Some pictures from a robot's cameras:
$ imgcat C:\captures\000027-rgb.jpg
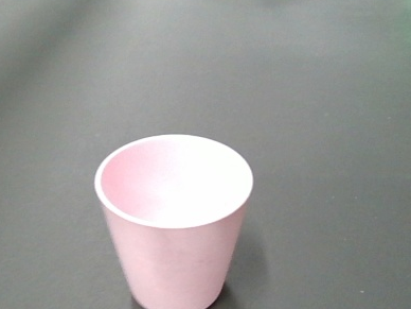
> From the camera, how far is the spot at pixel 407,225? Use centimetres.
29.6 cm
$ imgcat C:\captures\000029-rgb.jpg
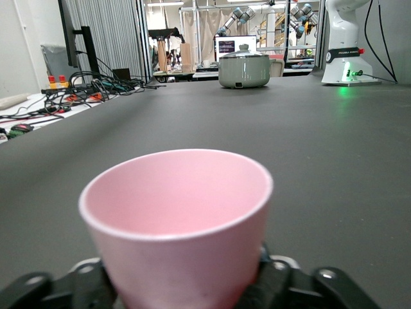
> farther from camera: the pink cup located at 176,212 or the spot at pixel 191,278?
The pink cup located at 176,212
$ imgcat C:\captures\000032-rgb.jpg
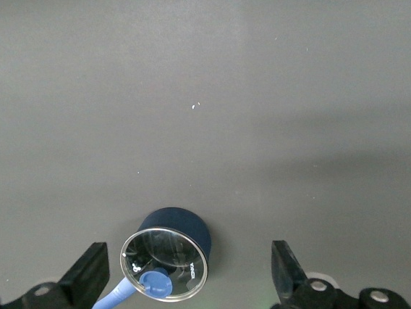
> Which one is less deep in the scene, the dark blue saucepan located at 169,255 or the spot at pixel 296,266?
The spot at pixel 296,266
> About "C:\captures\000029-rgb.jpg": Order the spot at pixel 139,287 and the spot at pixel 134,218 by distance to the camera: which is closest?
The spot at pixel 139,287
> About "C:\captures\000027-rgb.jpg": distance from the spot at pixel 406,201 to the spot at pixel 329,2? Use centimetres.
61.3 cm
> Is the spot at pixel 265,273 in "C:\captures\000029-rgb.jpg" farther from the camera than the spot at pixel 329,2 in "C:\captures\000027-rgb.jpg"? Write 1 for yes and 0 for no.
0
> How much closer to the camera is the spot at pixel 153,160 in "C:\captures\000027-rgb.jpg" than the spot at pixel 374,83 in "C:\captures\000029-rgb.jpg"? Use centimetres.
78.8 cm
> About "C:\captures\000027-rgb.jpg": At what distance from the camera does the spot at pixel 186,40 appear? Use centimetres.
62.1 cm
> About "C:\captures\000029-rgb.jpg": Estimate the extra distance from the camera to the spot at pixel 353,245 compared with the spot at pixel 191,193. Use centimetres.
4.8 cm
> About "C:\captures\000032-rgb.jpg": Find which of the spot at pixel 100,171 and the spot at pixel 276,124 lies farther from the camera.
The spot at pixel 100,171
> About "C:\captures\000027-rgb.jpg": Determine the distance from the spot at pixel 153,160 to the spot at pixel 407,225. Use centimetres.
19.3 cm
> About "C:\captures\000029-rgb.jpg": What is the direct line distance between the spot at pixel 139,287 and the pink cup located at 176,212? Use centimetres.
4.4 cm
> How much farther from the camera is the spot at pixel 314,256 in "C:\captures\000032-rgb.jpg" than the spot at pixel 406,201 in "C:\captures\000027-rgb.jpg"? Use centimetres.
25.7 cm
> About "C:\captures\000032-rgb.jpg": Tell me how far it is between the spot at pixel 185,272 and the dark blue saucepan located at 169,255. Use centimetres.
4.9 cm
